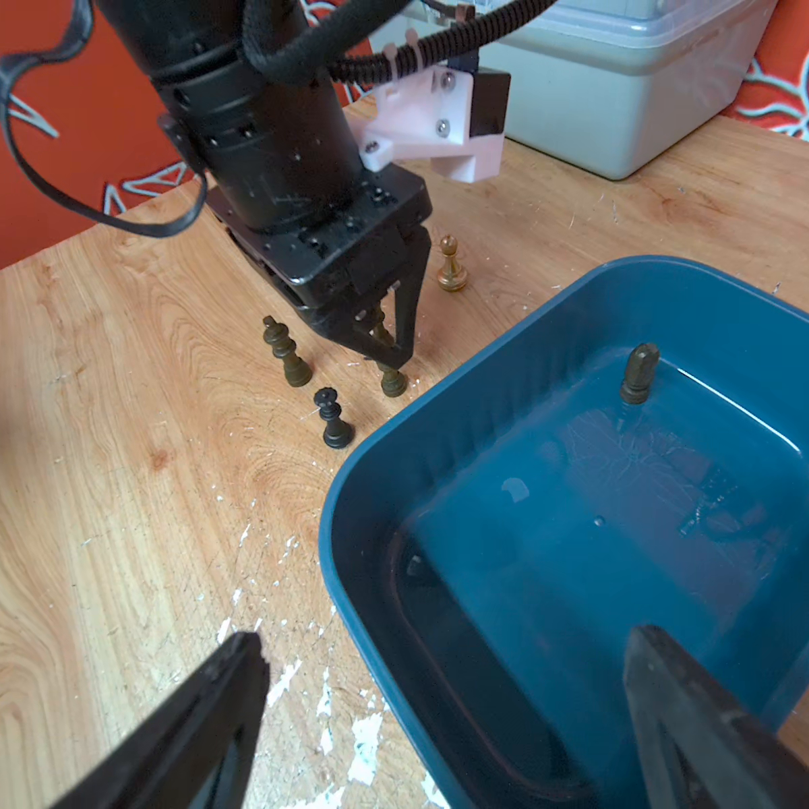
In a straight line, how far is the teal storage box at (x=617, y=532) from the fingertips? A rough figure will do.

169 mm

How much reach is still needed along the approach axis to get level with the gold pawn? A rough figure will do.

308 mm

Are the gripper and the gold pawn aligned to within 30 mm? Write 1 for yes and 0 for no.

1

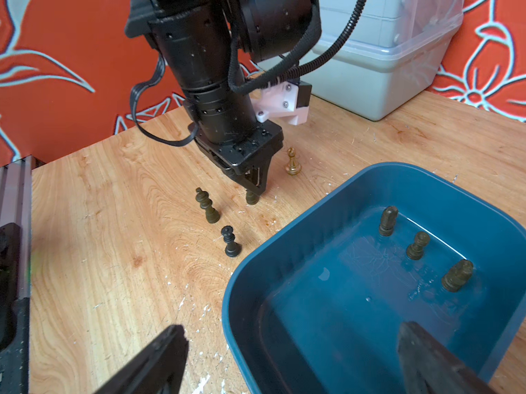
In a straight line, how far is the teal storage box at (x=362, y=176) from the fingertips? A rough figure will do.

206 mm

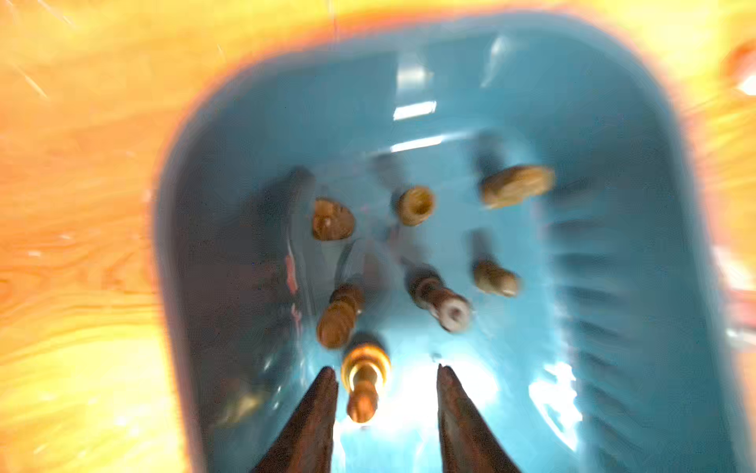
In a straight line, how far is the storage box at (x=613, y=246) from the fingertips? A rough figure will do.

109 mm

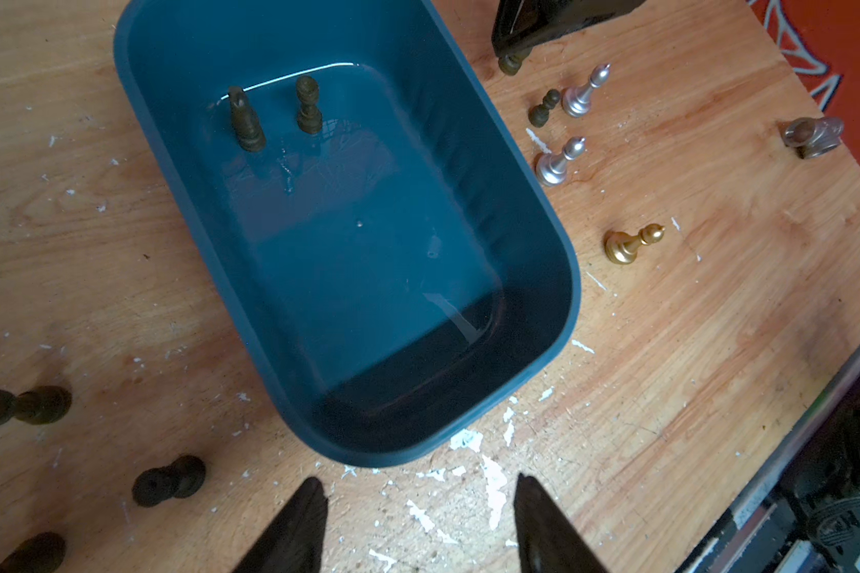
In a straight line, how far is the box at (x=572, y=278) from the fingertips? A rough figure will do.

131 mm

